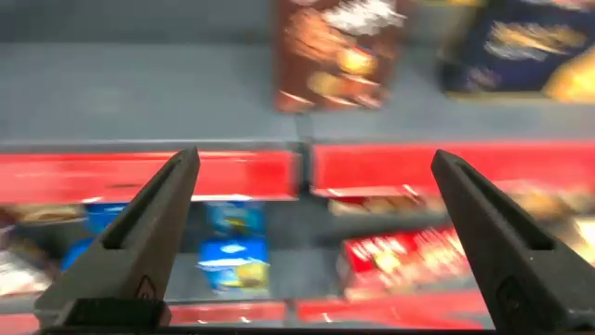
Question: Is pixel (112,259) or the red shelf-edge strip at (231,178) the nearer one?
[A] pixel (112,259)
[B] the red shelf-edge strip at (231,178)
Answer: A

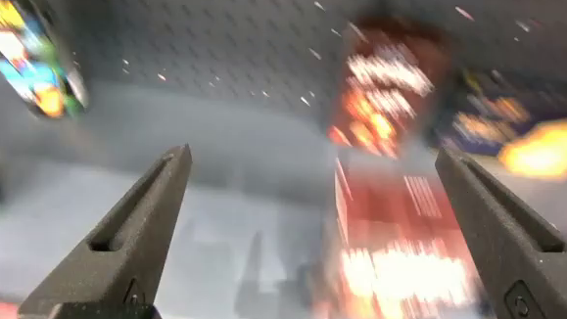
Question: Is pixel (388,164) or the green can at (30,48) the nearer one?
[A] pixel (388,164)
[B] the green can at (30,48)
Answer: B

